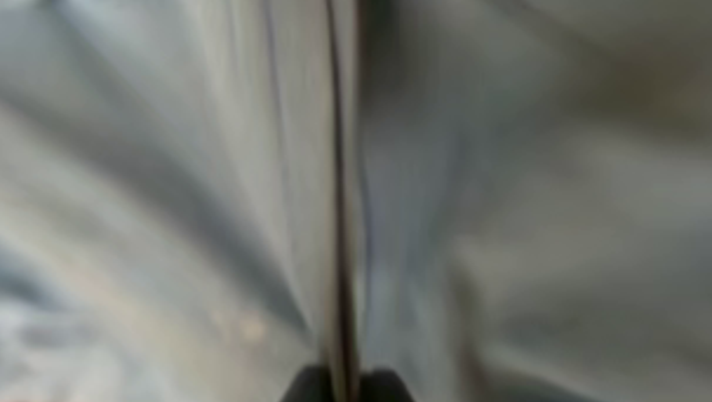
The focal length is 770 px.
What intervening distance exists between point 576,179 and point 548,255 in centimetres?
1.5

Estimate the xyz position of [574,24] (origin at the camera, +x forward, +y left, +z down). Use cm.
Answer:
(12.7, -3.7, -3.0)

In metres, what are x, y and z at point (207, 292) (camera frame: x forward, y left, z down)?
(0.172, 0.033, 0.020)

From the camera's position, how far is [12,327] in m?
0.199

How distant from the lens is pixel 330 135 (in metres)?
0.147

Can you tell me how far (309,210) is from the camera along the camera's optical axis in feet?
0.508

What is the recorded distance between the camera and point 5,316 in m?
0.199

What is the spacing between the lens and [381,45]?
13.9 centimetres

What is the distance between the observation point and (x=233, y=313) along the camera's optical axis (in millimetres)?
172

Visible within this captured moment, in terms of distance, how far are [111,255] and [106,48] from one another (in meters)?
0.048

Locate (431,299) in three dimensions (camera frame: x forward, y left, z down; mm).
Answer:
(151, -15, 19)

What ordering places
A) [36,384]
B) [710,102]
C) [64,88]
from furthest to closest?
[36,384]
[64,88]
[710,102]

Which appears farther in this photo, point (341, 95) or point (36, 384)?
point (36, 384)

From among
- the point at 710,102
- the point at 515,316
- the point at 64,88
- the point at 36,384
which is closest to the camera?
the point at 710,102

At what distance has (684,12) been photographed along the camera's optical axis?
11.9 cm

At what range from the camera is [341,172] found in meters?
0.149

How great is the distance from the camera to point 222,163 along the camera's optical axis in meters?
0.159

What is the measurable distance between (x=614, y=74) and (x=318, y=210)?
0.062 m

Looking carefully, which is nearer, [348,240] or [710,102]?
[710,102]

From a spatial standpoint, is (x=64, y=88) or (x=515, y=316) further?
(x=64, y=88)

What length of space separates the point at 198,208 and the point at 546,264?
0.241 ft

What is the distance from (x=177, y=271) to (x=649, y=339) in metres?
0.098
